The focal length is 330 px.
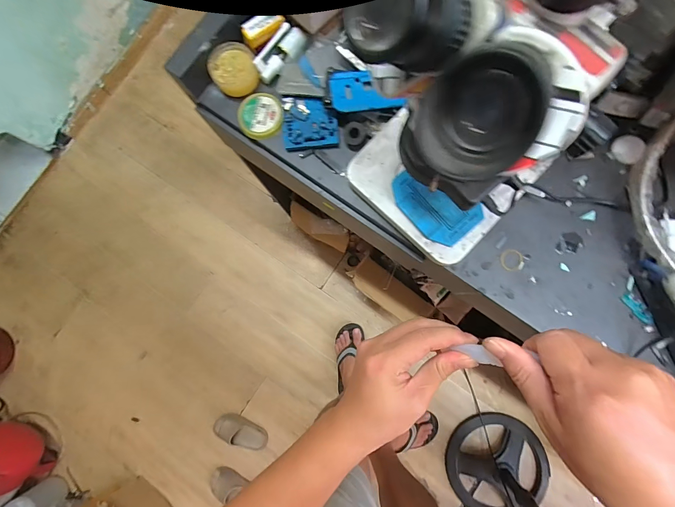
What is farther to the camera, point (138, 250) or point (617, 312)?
point (138, 250)

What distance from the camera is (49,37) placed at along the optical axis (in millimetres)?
1149

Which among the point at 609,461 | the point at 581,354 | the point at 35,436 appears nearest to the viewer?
the point at 609,461

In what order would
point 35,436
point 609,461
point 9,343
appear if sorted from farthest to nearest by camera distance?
1. point 9,343
2. point 35,436
3. point 609,461

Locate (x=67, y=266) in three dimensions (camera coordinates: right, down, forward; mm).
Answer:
(-1084, 52, 1310)

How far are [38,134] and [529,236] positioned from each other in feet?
5.565

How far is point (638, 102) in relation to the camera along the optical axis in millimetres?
429

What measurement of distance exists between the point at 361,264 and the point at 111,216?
1.052 meters

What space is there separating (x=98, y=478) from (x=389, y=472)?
1.063 meters

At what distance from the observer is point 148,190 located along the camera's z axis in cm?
135.3

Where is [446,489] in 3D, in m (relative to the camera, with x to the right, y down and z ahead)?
(0.363, 0.789, 1.091)

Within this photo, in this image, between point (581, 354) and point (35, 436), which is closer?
point (581, 354)

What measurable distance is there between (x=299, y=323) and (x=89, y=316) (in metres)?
0.820

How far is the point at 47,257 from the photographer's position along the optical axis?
4.266ft

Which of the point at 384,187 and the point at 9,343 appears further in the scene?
the point at 9,343

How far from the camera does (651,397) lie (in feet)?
0.634

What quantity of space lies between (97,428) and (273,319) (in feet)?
2.487

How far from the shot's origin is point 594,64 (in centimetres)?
17.9

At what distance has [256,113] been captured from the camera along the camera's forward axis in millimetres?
494

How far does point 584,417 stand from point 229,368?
1.224 m

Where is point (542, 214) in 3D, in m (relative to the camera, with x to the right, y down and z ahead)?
(0.281, -0.053, 0.448)

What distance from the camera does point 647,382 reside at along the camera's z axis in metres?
0.196

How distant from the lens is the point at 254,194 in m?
1.299
